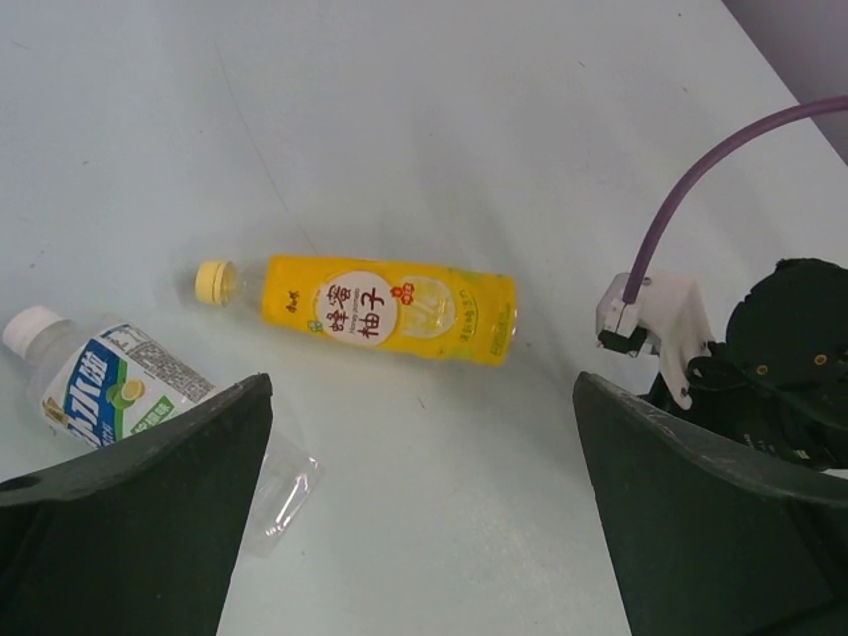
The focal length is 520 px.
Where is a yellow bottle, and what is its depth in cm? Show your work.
Location: (422, 310)
Edges: (195, 285), (515, 320)
Span in the image = √((515 − 195)² + (320 − 285)²) = 322 px
Actual span ≈ 21.6 cm
Depth = focal length × actual span / span in the image = 520 × 21.6 / 322 = 34.9 cm
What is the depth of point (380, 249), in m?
0.425
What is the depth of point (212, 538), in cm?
10.9
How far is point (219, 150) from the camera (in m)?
0.422
